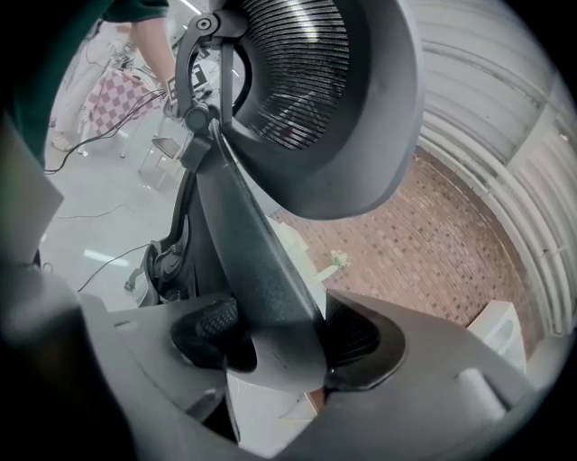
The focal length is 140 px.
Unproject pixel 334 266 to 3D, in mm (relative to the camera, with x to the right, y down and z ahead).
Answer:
(400, 356, 1138)

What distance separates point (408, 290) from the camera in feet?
2.778

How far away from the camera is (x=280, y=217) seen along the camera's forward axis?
1720 millimetres

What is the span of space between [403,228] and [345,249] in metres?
0.572

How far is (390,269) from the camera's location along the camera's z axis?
3.205 feet

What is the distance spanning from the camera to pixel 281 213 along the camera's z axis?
68.00 inches

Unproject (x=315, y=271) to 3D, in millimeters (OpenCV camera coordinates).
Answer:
(267, 447, 1272)

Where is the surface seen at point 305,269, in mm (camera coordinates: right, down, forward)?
(140, 370, 1106)

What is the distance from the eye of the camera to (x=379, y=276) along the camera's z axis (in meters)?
1.009

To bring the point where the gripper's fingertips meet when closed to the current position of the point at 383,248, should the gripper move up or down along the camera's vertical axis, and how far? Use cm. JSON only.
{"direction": "down", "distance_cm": 14.7}

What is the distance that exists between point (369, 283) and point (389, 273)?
19.8cm

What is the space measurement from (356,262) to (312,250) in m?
0.451

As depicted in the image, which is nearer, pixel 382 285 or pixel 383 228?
pixel 382 285

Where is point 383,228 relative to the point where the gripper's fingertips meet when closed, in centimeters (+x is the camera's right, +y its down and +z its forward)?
(88.0, -2.9, 99.9)

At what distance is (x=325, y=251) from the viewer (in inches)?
51.95

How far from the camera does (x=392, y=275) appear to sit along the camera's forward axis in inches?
37.55

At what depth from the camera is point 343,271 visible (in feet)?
3.866

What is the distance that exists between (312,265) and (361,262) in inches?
18.17

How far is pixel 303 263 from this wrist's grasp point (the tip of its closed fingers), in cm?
111.1

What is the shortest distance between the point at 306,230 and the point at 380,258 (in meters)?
0.789

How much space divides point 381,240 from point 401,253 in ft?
0.681

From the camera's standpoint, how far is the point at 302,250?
4.456 feet
